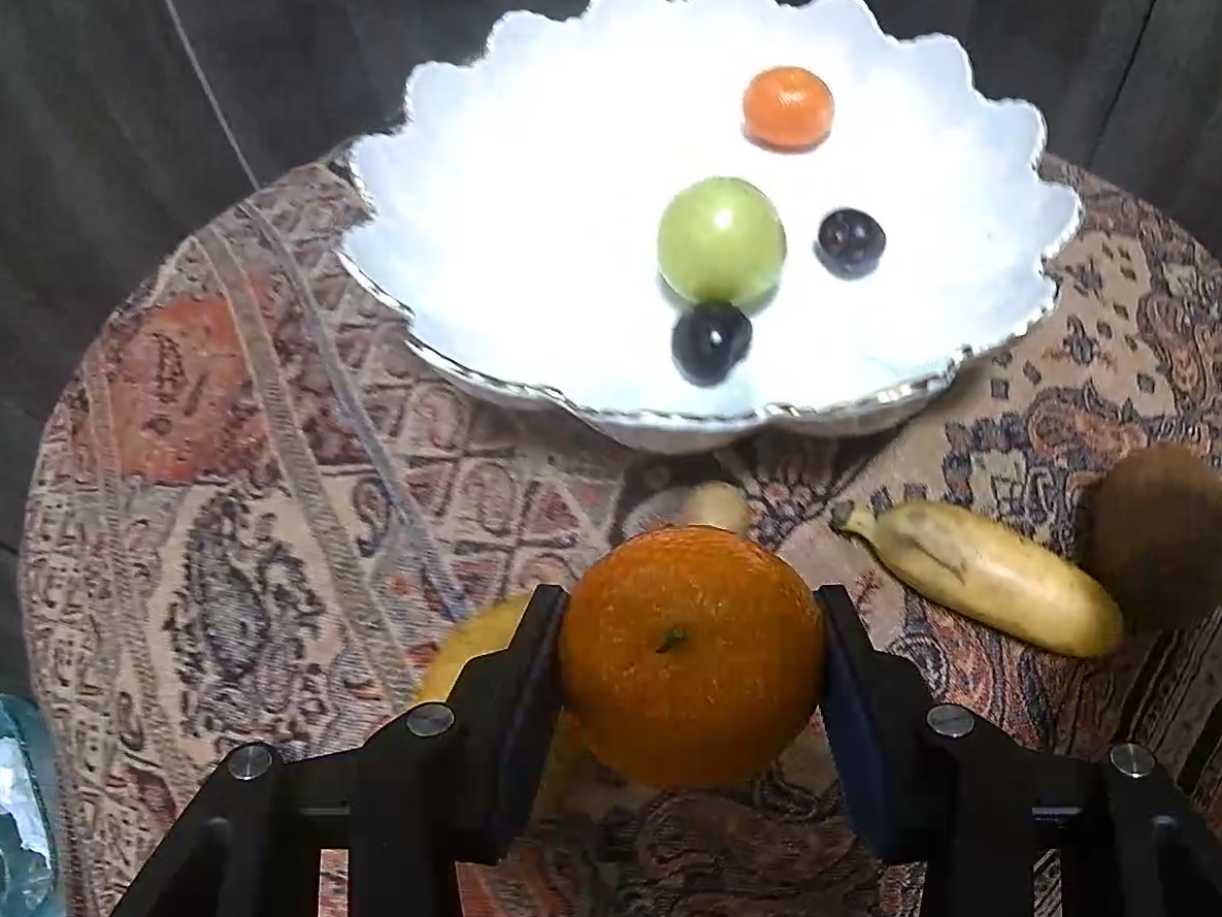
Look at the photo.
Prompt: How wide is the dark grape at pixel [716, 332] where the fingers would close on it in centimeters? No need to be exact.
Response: About 3 cm.

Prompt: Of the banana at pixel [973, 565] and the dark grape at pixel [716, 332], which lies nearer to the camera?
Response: The banana.

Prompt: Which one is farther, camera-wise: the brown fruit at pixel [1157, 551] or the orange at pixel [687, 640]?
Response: The brown fruit.

